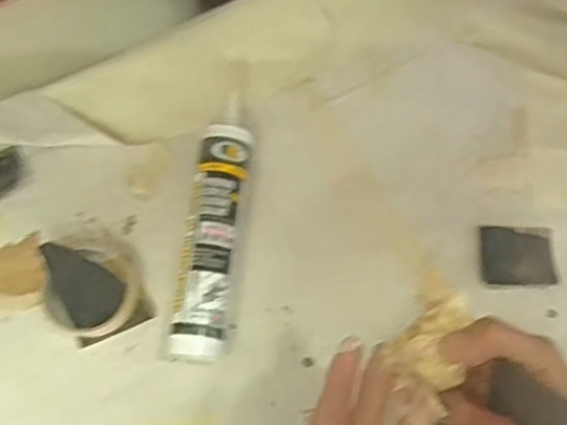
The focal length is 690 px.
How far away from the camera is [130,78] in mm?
690

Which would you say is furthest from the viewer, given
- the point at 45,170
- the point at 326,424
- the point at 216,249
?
the point at 45,170

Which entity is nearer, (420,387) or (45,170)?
(420,387)

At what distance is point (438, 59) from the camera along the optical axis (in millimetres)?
695

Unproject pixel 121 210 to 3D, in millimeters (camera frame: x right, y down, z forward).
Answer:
(-156, -2, 665)

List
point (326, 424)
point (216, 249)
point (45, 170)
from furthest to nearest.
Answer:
1. point (45, 170)
2. point (216, 249)
3. point (326, 424)

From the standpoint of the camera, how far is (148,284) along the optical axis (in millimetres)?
637

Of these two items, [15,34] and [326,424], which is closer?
[326,424]

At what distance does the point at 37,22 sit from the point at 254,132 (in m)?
0.262

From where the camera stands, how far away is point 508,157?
674 mm

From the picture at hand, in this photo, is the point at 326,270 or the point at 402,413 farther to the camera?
the point at 326,270

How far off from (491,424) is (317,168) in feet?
1.092

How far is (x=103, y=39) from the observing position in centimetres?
73.0

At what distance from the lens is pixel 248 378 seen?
617 millimetres

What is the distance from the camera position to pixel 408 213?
2.168 feet

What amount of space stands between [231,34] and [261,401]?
0.361 meters

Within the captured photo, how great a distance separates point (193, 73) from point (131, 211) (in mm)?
151

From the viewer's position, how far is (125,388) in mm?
616

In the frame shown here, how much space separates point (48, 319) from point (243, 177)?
0.719ft

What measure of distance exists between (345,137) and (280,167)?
71mm

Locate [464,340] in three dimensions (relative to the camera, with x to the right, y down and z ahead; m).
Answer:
(0.102, 0.072, 0.391)

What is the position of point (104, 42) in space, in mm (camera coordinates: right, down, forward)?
(-190, -180, 731)

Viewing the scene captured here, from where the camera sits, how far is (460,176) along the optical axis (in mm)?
670
